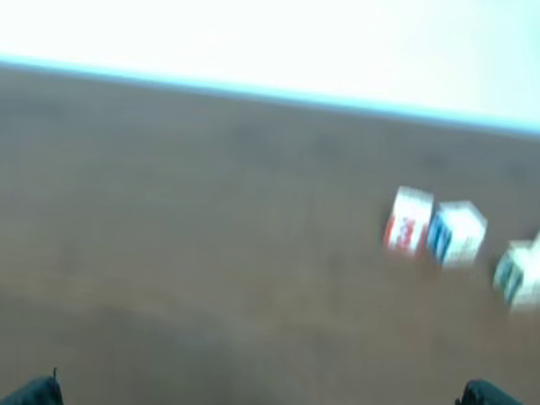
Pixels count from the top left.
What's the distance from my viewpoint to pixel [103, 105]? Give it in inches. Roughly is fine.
23 in
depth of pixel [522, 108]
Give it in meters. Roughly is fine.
0.64 m
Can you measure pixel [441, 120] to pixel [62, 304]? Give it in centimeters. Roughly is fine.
48 cm
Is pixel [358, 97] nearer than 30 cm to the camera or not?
nope
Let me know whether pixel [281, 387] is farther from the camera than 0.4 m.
nope
